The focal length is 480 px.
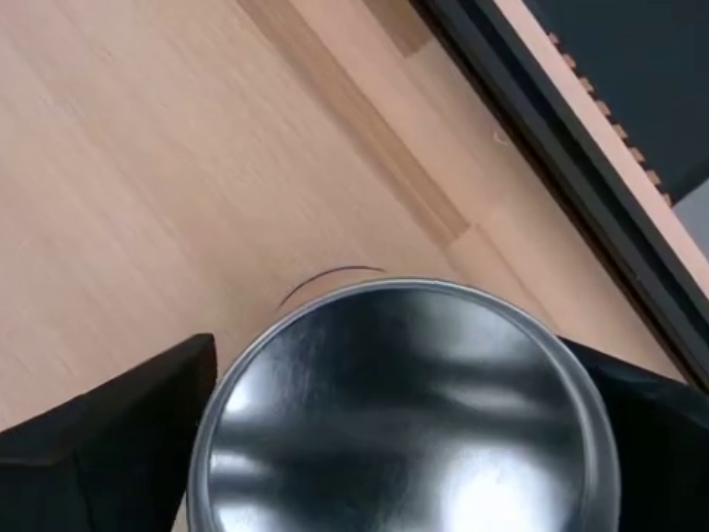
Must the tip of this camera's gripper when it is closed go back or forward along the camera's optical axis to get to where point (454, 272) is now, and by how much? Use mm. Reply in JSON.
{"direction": "forward", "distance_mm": 64}

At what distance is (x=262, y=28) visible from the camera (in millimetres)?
165

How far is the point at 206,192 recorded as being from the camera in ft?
0.54

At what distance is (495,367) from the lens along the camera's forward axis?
0.08 metres

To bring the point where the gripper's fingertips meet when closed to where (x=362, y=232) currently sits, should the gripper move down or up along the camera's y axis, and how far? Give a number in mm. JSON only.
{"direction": "up", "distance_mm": 31}

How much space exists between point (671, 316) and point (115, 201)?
0.23 meters

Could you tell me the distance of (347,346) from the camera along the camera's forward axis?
78 mm

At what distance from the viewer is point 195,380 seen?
3.59 inches

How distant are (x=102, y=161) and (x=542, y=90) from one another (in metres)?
0.17

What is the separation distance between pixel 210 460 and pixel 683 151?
0.790 feet

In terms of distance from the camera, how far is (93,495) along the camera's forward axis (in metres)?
0.06

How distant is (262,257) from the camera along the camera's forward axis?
0.17m

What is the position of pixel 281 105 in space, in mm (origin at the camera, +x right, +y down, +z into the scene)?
(-25, -55, 165)

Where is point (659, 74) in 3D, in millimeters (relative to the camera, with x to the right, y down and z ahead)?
(136, -85, 218)

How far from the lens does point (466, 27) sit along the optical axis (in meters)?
0.20

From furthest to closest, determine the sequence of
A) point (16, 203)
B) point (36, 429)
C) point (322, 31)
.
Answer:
point (322, 31) → point (16, 203) → point (36, 429)

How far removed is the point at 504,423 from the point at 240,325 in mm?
109

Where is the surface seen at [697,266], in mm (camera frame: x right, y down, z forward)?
(145, 0, 207)

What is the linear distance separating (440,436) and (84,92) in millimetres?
160

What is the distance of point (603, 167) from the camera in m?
0.20

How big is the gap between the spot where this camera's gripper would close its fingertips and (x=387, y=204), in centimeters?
7.2

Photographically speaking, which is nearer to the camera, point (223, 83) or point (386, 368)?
point (386, 368)

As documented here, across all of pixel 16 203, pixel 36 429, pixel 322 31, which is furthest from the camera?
pixel 322 31

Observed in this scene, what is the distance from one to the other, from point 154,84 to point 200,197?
41mm

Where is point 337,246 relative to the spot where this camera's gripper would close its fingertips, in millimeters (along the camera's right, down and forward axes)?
(-12, -26, 59)

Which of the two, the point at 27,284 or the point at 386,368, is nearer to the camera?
the point at 386,368

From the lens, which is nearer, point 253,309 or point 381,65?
point 253,309
